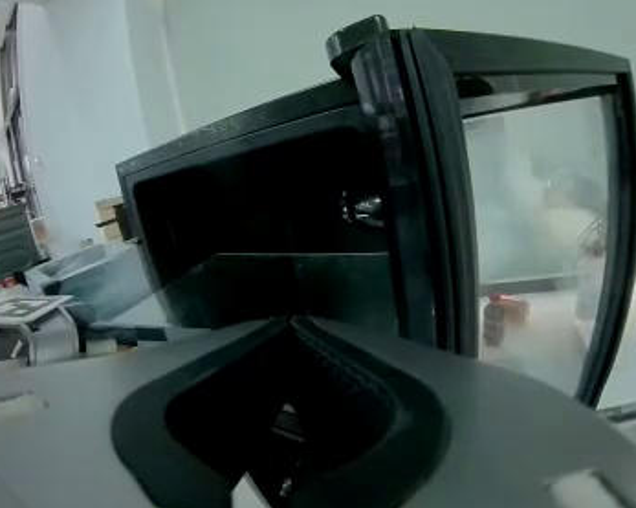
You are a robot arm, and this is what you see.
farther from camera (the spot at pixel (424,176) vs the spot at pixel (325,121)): the spot at pixel (325,121)
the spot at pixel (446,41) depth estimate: 8.4 centimetres
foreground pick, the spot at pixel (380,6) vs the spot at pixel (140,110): the spot at pixel (380,6)
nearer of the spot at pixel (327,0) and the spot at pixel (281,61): the spot at pixel (327,0)
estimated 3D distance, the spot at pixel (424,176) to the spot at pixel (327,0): 86.9 centimetres
